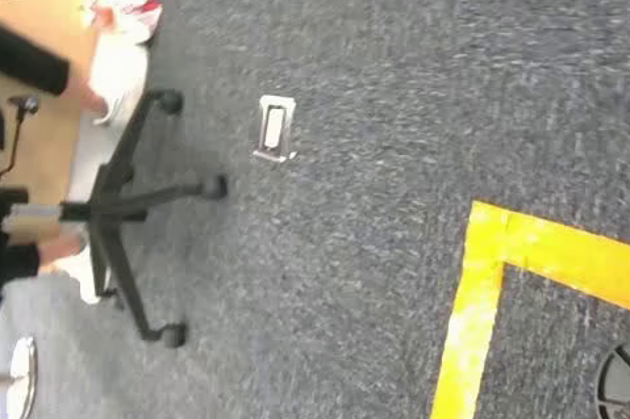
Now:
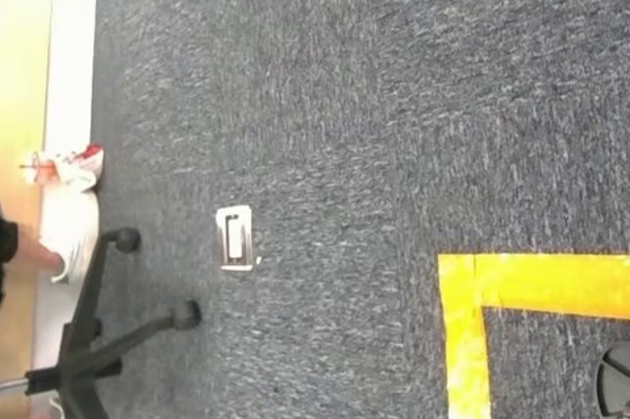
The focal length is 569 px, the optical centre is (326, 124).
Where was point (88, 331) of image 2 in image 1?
[122, 176]
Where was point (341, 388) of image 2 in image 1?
[346, 294]
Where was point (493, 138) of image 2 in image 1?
[565, 100]
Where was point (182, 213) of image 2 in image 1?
[226, 89]
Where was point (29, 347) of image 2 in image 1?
[67, 177]
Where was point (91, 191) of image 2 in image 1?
[144, 45]
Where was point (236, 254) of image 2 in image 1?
[271, 143]
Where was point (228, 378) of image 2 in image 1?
[241, 254]
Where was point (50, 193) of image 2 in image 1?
[104, 39]
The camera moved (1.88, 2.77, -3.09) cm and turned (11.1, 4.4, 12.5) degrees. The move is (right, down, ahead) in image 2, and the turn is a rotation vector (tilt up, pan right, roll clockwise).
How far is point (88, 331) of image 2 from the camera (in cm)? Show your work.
In image 1: (122, 176)
Lens distortion: small
Corrected for the turn = (122, 176) rotated by (-11.1, -4.4, -12.5) degrees = (91, 346)
Shift in y = 346 - 331 = 15 px
Pixels from centre = 346 - 124 = 222 px
Depth = (focal length × move down - pixels from centre × move ahead) / shift = (569 × 2.77 - 222 × (-3.09)) / 15 = (1576.13 - (-685.98)) / 15 = 2262.11 / 15 = 150.8 cm
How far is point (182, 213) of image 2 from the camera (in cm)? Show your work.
In image 1: (226, 89)
Lens distortion: small
Corrected for the turn = (226, 89) rotated by (-11.1, -4.4, -12.5) degrees = (186, 227)
Shift in y = 227 - 213 = 14 px
Pixels from centre = 227 - 124 = 103 px
Depth = (focal length × move down - pixels from centre × move ahead) / shift = (569 × 2.77 - 103 × (-3.09)) / 14 = (1576.13 - (-318.27)) / 14 = 1894.4 / 14 = 135.3 cm
